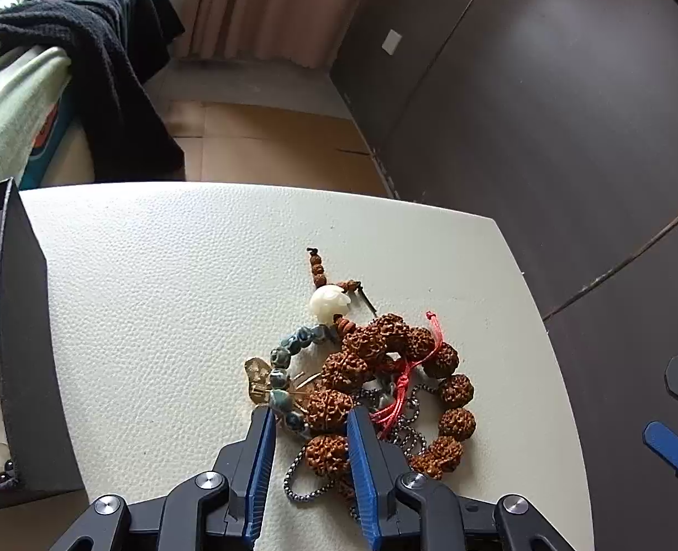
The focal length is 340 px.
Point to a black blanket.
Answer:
[108, 54]

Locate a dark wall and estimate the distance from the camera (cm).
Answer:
(555, 137), 51.4 cm

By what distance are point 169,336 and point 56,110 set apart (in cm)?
45.9

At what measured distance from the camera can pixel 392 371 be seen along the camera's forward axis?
0.15 m

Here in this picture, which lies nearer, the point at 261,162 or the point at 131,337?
the point at 131,337

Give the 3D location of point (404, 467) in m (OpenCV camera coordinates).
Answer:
(0.019, 0.052, 0.081)

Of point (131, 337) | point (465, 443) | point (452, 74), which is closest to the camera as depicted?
point (131, 337)

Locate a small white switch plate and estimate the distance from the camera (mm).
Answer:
(393,41), 953 mm

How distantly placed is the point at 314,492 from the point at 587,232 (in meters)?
0.59

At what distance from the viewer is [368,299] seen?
0.598ft

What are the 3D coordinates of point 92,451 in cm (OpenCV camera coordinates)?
(-9.4, 6.4, 9.2)

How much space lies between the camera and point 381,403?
13.7 centimetres

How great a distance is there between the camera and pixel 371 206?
227mm

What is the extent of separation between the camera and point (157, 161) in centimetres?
64.8

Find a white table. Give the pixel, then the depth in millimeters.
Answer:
(174, 276), 148 millimeters

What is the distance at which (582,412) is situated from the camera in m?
0.45

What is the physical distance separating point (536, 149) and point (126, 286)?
0.70 metres

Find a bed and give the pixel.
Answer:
(3, 110)

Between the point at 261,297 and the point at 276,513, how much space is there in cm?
9.8

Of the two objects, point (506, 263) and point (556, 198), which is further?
point (556, 198)

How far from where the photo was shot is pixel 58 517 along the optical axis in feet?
0.23

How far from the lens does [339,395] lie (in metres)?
0.13
